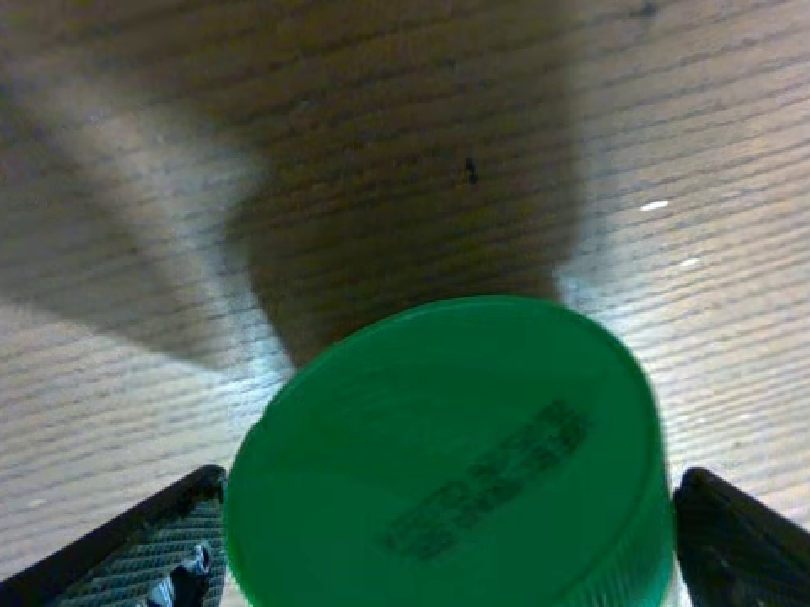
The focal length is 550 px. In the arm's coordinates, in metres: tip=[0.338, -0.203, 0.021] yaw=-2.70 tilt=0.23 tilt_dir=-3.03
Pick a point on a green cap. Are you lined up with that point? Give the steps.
Green cap: pixel (444, 439)
Going straight down, the gripper lands at: (414, 386)
Offset right in the picture ≈ -0.001 m
Offset up in the picture ≈ 0.019 m (as if seen from straight overhead; perspective puts the point's pixel below the landing spot)
Picture right, in the arm's axes = (cos(yaw), sin(yaw)) = (cos(-2.70), sin(-2.70)) = (-0.904, -0.427)
Picture up, in the arm's axes = (-sin(yaw), cos(yaw)) = (0.427, -0.904)
Move = offset right × picture right + offset up × picture up = -0.001 × (-0.904, -0.427) + 0.019 × (0.427, -0.904) = (0.009, -0.017) m
Goal = tip + move = (0.338, -0.203) + (0.009, -0.017) = (0.347, -0.220) m
Distance to move = √(0.009² + (-0.017)²) = 0.019 m
Lined up (within 0.02 m)? 0.019 < 0.02, so yes
